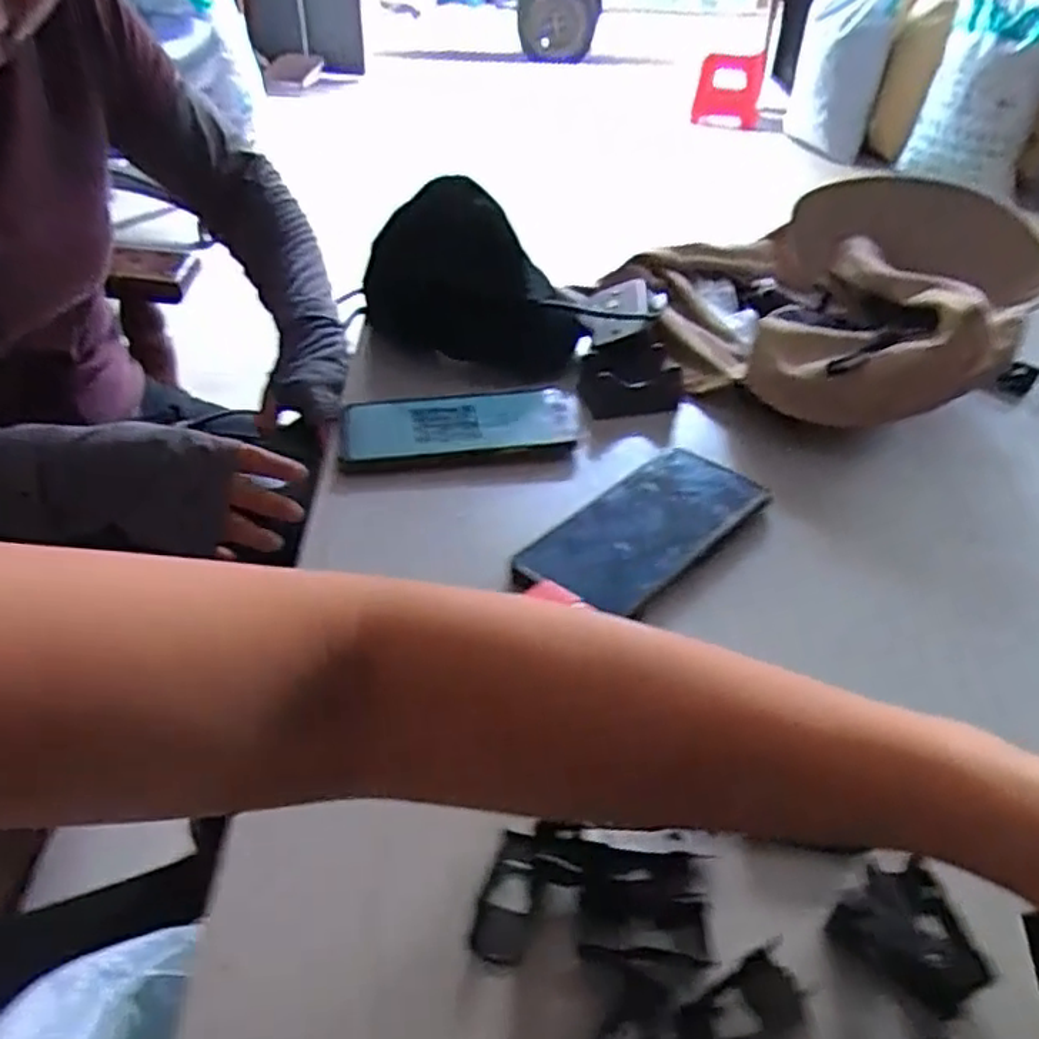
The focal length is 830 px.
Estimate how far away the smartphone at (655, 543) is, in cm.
50.7
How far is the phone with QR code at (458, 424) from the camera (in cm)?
60.1
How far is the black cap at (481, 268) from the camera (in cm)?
67.1
